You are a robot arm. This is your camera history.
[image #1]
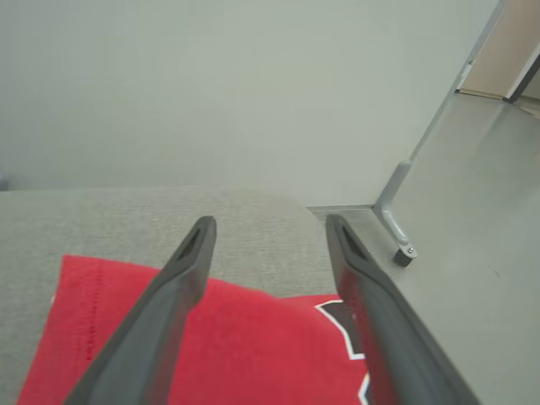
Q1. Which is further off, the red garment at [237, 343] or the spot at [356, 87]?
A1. spot at [356, 87]

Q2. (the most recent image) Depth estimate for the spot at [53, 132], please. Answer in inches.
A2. 18.8

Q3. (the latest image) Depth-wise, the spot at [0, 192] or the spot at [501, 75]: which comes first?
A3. spot at [0, 192]

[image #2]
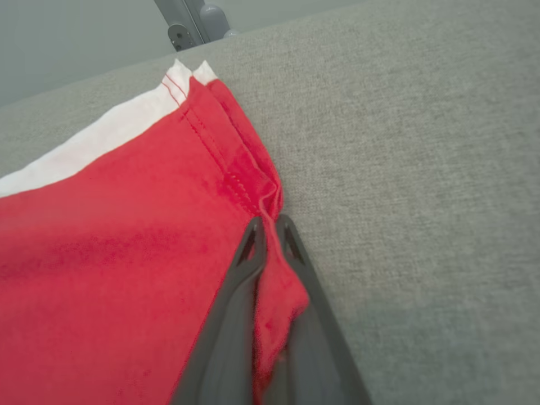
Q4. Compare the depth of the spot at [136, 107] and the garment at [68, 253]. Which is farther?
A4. spot at [136, 107]

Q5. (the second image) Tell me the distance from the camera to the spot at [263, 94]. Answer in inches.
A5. 5.6

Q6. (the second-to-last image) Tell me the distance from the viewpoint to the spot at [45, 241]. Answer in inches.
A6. 7.6

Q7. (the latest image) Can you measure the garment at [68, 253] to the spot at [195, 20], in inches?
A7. 18.3

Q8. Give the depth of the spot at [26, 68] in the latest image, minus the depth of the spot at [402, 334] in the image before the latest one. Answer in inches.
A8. 16.7

